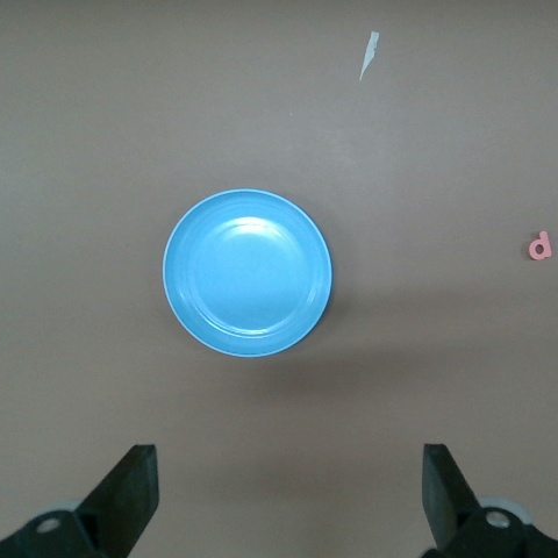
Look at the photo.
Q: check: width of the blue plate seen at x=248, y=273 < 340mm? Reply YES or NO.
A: YES
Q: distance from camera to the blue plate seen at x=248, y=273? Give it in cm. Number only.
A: 54.4
